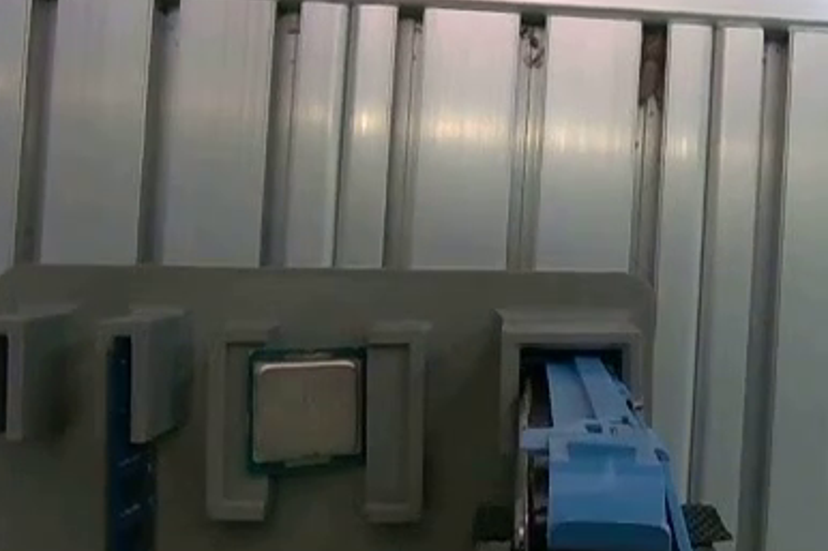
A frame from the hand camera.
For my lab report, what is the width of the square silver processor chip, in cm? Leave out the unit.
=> 3.1
